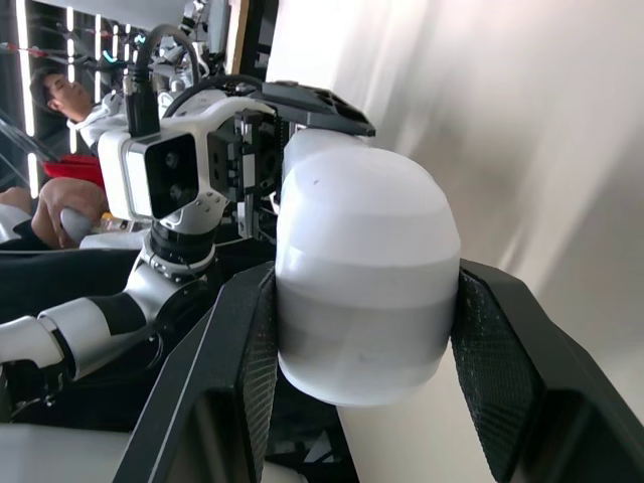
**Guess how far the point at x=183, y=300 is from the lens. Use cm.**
Around 37.2 cm

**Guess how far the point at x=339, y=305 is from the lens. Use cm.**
Around 8.0 cm

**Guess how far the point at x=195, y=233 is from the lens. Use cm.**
Around 35.6 cm

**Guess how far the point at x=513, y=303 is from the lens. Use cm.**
Around 7.0 cm

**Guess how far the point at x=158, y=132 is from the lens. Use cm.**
Around 21.2 cm

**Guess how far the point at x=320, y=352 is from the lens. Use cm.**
Around 8.3 cm

